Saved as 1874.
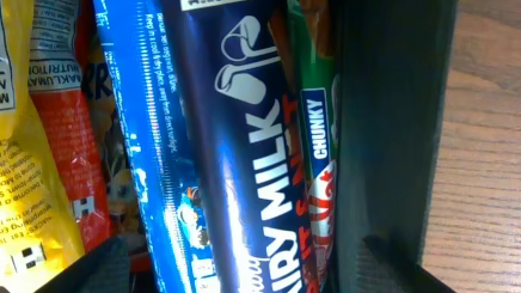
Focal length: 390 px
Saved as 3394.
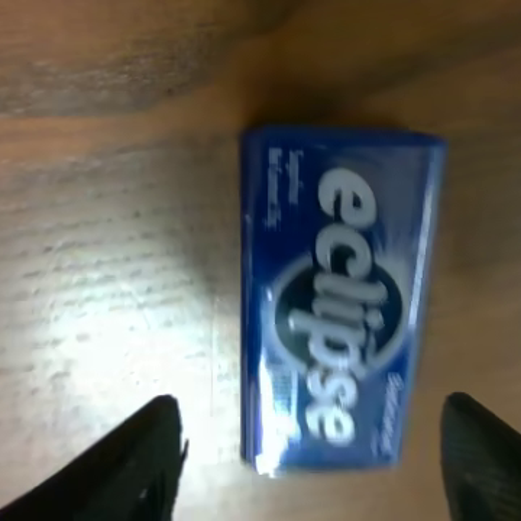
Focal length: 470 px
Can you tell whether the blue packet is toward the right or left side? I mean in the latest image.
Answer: right
